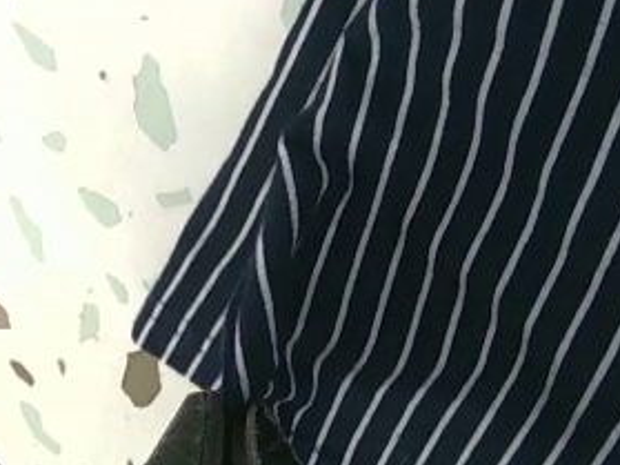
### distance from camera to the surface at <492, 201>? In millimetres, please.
141

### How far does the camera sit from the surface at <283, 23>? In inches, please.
6.2

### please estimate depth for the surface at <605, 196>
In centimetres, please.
13.1

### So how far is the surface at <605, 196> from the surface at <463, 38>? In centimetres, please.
3.1

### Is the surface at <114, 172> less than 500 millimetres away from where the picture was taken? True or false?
True

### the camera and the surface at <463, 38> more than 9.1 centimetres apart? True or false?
True

